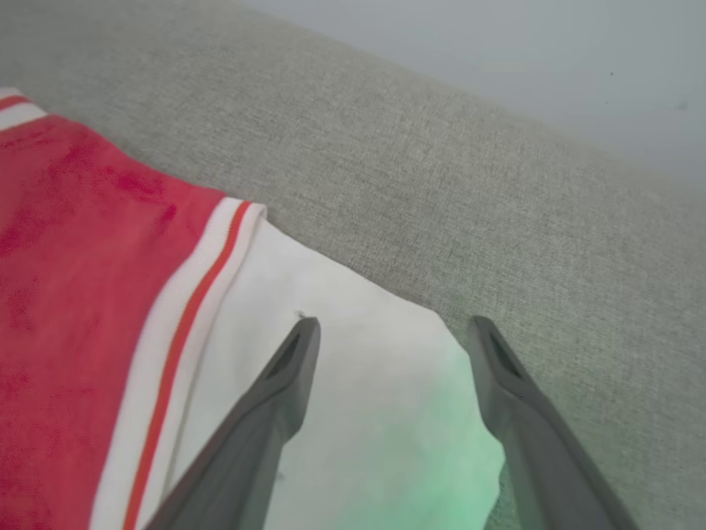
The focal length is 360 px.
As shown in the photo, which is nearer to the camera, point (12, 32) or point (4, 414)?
point (4, 414)

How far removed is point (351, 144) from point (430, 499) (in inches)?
5.71

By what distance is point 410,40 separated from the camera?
0.319m

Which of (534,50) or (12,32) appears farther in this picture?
(534,50)

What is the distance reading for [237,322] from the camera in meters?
0.131

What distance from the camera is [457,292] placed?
0.143 m

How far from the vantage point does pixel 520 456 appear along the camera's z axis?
6.6cm

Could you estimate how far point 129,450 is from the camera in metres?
0.112

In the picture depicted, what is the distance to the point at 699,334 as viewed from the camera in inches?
5.79

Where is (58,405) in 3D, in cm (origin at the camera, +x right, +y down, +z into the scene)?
(-8.7, 4.2, 11.2)

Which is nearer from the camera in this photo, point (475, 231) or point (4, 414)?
point (4, 414)

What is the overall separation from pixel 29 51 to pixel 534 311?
26.6 centimetres

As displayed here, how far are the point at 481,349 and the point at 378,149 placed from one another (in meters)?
0.113

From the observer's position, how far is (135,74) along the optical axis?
7.05 inches

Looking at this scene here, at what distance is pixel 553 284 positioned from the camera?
0.487ft

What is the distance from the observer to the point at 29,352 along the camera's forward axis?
0.118 m

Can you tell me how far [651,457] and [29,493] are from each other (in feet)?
0.668

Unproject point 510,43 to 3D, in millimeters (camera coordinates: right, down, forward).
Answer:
(131, -185, 288)

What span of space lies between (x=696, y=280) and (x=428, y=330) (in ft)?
0.458

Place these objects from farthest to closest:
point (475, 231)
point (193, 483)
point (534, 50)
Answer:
point (534, 50), point (475, 231), point (193, 483)

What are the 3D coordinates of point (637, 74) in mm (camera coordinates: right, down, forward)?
(231, -155, 271)

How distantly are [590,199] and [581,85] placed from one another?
0.193 metres

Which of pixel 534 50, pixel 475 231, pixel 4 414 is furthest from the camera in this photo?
pixel 534 50
